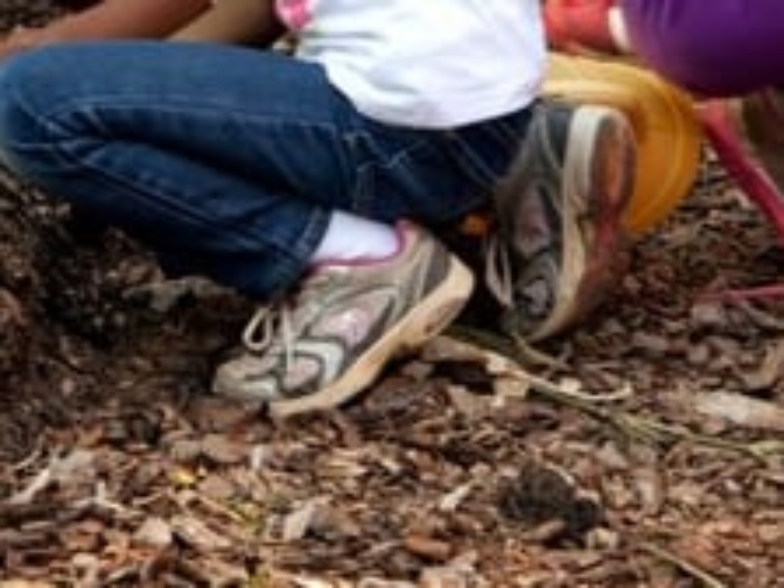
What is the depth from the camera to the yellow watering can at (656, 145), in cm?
364.8
